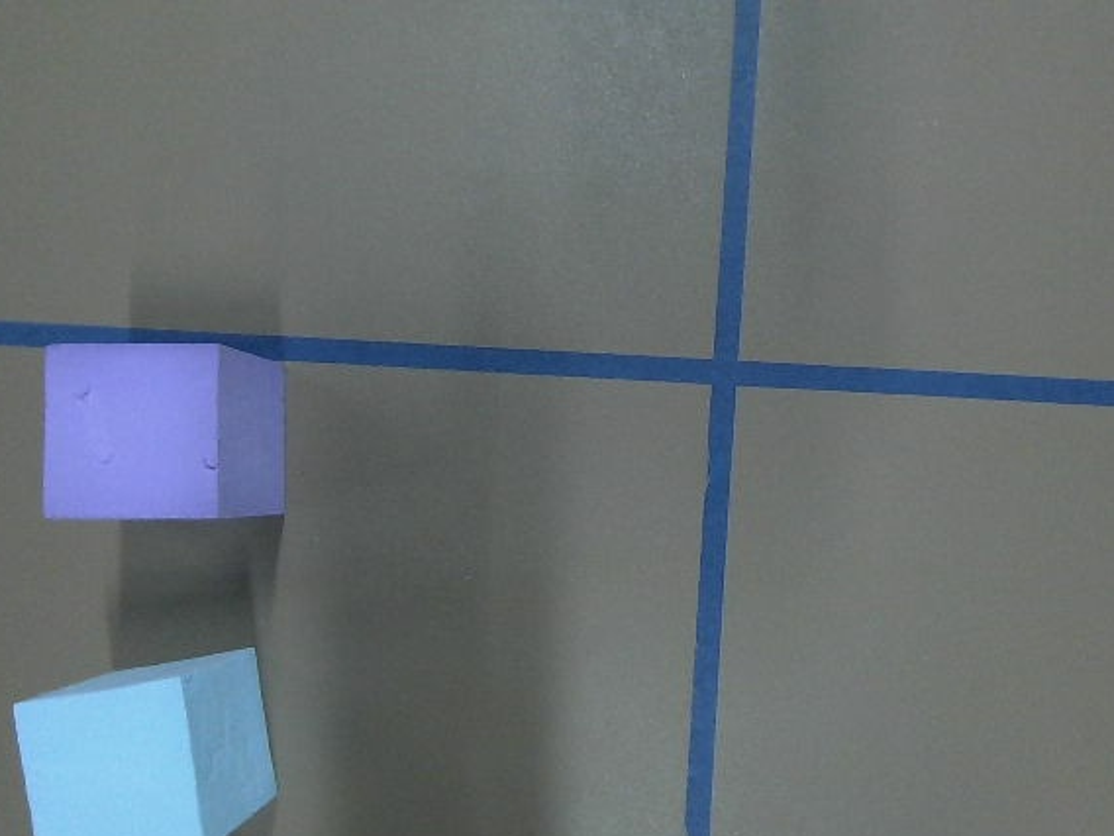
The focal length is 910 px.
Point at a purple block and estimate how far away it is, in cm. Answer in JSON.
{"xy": [159, 428], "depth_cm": 30.9}
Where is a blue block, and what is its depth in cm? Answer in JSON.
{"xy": [144, 764], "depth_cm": 30.4}
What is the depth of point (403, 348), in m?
0.368
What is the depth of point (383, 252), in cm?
36.9
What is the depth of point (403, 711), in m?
0.364
